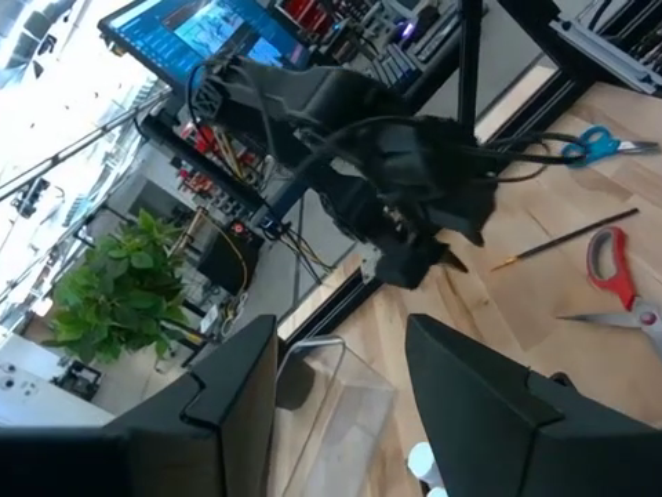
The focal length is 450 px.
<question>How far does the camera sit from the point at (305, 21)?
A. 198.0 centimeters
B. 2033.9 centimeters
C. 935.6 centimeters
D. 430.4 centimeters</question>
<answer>D</answer>
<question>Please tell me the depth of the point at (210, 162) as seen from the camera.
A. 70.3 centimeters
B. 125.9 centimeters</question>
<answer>B</answer>
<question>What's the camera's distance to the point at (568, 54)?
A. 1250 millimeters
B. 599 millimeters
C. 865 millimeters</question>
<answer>B</answer>
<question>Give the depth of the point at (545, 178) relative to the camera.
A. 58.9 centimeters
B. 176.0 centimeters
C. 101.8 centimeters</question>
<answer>A</answer>
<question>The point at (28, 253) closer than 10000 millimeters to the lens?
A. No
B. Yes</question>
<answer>B</answer>
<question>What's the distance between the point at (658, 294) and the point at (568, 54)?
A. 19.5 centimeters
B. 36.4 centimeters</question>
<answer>B</answer>
